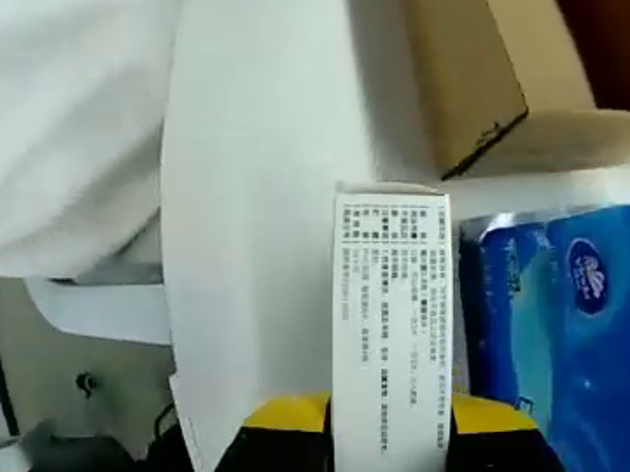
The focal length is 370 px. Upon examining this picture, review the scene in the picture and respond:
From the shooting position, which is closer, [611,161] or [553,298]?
[553,298]

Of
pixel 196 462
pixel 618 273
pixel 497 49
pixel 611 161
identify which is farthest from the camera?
pixel 196 462

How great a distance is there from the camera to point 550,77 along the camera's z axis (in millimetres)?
185

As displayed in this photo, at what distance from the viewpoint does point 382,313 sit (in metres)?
0.080

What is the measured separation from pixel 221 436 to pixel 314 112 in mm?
183

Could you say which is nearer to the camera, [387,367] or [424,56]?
[387,367]

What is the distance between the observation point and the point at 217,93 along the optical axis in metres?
0.195

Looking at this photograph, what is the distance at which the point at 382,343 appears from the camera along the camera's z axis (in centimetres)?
7.9

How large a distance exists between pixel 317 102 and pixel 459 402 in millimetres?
163

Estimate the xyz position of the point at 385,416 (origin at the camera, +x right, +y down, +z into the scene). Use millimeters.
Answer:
(15, 41, 75)

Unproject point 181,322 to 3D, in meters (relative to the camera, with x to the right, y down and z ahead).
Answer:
(-0.072, 0.045, 0.184)

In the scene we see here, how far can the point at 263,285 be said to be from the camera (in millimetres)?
184

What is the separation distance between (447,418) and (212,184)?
0.160 metres

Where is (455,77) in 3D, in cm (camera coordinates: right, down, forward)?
(5.9, -7.0, 14.2)

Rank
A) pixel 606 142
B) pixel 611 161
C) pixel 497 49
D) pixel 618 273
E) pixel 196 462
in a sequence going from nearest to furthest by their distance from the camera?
pixel 618 273, pixel 497 49, pixel 606 142, pixel 611 161, pixel 196 462

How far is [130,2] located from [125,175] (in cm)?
11.3

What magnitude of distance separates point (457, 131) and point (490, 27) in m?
0.058

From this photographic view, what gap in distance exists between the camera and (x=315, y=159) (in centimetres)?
18.9

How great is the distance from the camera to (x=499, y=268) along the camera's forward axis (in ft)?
0.472

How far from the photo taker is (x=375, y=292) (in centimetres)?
8.1

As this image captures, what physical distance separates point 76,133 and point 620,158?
1.027ft

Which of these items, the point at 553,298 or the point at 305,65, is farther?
the point at 305,65

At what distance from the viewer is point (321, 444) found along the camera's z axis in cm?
7.5
